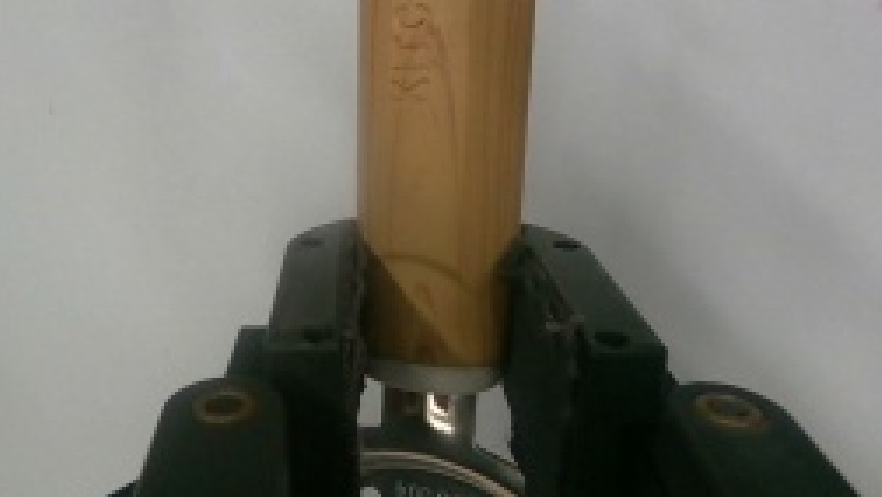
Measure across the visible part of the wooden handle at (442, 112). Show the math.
Actual span ≈ 2.0 cm
Endpoints: (362, 109), (523, 116)
Span in the image = √((523 - 362)² + (116 - 109)²) = 161 px
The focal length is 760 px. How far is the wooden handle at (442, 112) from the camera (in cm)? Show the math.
Depth = focal length · actual span / span in the image = 760 · 2.0 / 161 = 9.4 cm
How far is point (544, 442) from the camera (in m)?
0.083
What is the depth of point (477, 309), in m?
0.096
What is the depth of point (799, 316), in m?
0.177
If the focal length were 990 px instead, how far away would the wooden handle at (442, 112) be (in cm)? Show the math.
Depth = focal length · actual span / span in the image = 990 · 2.0 / 161 = 12.3 cm
